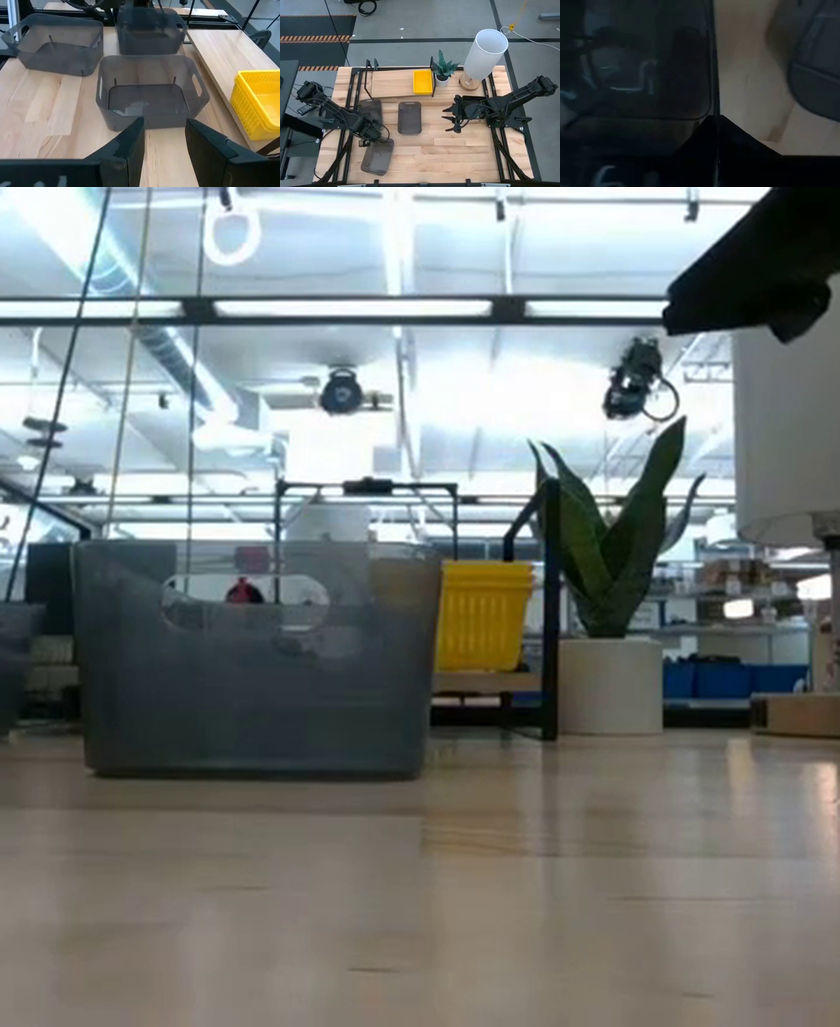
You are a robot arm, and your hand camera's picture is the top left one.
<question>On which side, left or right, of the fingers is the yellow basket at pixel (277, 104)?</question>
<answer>right</answer>
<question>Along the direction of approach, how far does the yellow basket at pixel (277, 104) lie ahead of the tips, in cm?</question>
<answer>21.5</answer>
